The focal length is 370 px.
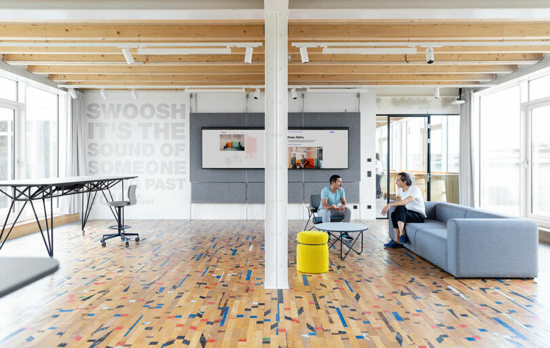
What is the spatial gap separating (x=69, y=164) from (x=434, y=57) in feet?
24.3

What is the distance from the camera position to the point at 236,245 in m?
5.78

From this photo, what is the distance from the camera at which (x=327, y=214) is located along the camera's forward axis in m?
5.61

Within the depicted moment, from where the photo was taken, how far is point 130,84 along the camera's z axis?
24.7ft

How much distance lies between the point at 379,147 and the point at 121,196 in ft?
20.0

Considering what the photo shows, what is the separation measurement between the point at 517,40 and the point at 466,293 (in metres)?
3.69

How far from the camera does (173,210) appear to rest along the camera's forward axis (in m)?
8.49

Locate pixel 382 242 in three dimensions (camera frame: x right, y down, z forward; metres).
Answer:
(1.73, 1.11, 5.95)

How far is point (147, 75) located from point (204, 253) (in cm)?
389

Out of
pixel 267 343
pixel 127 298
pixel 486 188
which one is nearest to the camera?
pixel 267 343

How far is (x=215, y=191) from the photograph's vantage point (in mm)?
8367

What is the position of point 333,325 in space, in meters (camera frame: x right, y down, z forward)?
(0.45, 1.17, 2.87)

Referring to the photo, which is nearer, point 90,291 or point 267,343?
point 267,343

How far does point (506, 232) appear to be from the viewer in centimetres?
391

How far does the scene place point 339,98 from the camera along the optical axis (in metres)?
8.45

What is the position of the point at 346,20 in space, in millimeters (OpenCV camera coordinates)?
(921, -1969, 4750)

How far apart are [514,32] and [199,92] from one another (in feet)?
18.2

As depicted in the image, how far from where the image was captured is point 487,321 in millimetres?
2934

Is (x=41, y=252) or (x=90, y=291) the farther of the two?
(x=41, y=252)

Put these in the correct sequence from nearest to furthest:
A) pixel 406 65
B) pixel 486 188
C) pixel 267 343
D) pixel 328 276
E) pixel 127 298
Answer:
pixel 267 343, pixel 127 298, pixel 328 276, pixel 406 65, pixel 486 188

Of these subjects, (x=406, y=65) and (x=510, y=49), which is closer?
(x=510, y=49)

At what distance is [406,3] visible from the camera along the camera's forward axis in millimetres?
4184

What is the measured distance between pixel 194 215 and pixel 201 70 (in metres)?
3.36
